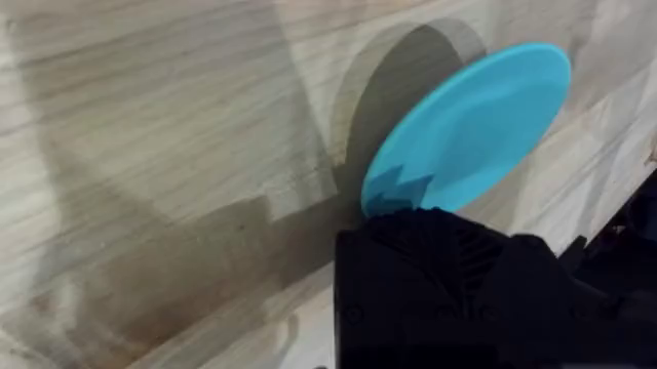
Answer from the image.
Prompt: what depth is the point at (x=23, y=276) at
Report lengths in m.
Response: Approx. 0.104 meters.

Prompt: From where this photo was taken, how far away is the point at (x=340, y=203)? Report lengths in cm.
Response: Approx. 17.7 centimeters.

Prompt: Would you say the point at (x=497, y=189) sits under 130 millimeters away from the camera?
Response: No.

